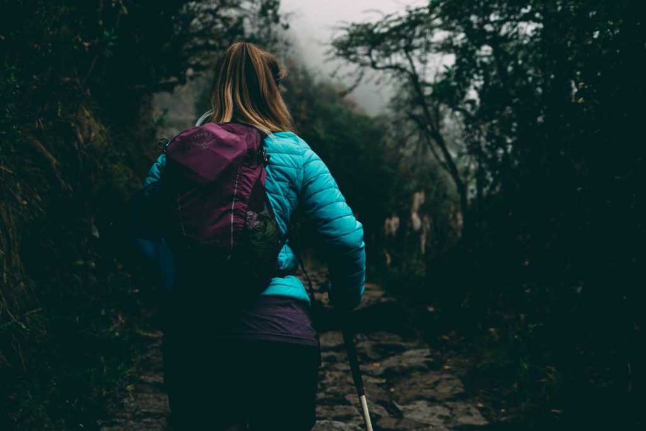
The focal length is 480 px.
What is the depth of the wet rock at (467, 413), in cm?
347.5
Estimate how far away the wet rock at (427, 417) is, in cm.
350.0
